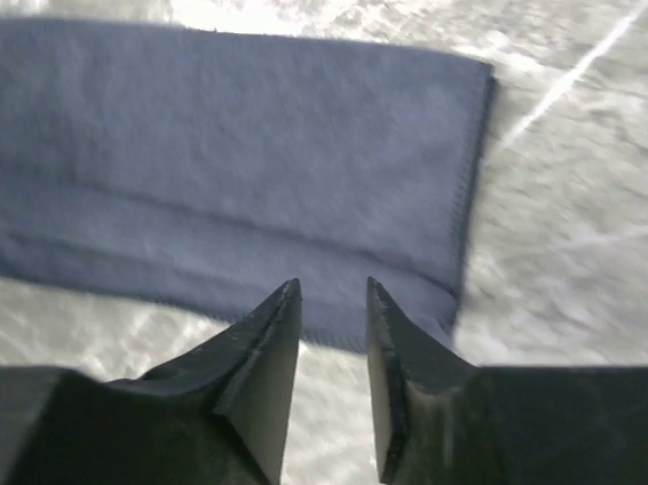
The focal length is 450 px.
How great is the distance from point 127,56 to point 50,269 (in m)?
0.149

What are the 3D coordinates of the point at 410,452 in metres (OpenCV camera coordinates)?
(0.011, 0.026, 0.054)

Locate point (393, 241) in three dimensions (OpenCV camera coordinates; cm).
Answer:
(3.6, 0.0, 23.4)

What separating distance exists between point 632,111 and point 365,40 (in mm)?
135

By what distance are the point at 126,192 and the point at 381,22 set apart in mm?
177

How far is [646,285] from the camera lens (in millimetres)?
217

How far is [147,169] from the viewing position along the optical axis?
27.2 centimetres

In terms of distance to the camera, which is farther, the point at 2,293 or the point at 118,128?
the point at 2,293

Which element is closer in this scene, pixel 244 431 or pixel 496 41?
pixel 244 431

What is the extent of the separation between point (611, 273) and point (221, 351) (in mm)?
211

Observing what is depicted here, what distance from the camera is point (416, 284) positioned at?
0.760ft

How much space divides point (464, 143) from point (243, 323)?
16.2cm

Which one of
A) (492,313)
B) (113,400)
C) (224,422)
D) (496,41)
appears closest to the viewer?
(113,400)

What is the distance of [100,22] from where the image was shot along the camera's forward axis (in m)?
0.264

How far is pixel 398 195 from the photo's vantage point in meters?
0.232

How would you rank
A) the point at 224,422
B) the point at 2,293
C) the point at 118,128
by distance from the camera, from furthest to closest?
the point at 2,293
the point at 118,128
the point at 224,422

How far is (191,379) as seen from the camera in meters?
0.073

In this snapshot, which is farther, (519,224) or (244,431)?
(519,224)

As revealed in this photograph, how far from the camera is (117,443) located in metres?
0.042

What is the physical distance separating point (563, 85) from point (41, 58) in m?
0.297

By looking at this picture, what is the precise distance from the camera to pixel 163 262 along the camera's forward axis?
0.893 feet

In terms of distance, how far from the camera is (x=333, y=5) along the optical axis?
231mm

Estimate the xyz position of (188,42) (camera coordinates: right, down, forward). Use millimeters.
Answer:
(-75, -111, 252)
